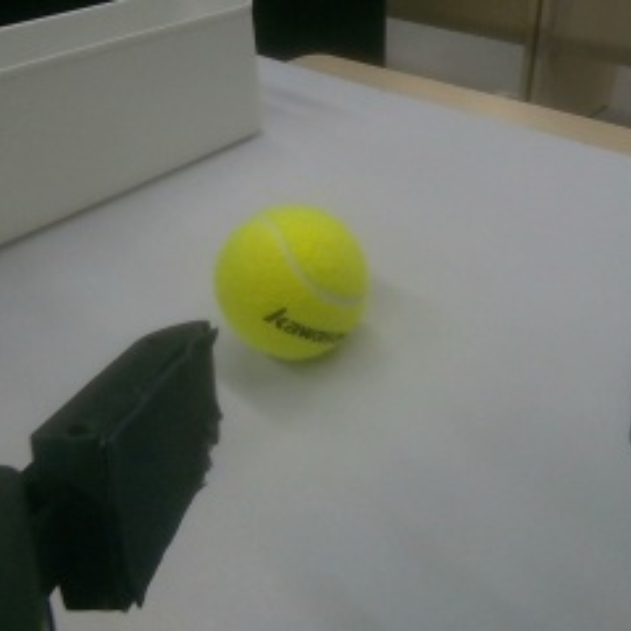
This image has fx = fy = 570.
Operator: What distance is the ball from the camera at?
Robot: About 224 mm
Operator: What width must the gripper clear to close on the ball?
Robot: About 63 mm
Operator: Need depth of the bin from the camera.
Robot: About 329 mm
